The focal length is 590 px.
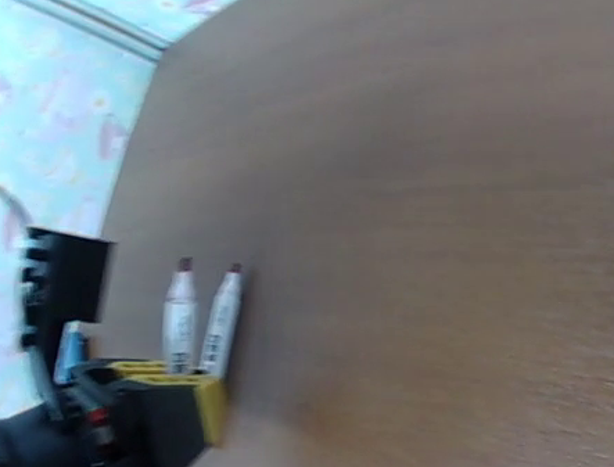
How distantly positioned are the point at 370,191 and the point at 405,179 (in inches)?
1.05

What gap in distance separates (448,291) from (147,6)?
25.20 inches

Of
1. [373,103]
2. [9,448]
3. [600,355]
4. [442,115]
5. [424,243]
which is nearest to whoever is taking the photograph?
[600,355]

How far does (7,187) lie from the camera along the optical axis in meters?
0.706

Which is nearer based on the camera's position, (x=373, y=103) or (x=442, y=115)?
(x=442, y=115)

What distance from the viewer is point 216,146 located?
1.739ft

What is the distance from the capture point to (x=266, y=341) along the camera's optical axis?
1.241 feet

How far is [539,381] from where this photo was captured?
225 millimetres

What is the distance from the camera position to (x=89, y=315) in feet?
0.892

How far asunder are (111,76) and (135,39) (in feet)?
0.207

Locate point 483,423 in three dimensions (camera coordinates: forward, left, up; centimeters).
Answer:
(24.0, -7.6, -8.3)

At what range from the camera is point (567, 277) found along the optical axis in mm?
231

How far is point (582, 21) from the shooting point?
26.5cm

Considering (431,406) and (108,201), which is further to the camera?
(108,201)

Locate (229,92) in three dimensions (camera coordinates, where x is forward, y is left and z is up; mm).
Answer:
(552, 77, 137)

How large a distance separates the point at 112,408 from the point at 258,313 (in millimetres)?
147

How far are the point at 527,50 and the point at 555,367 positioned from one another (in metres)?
0.170

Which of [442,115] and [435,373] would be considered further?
[442,115]

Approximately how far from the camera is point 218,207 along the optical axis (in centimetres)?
48.8

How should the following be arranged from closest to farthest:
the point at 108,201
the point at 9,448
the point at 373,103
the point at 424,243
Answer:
the point at 9,448
the point at 424,243
the point at 373,103
the point at 108,201

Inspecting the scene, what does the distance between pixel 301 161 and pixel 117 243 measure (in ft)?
1.113

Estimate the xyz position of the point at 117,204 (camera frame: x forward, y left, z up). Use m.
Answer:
(0.709, 0.241, 0.040)

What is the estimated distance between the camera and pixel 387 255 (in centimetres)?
31.9
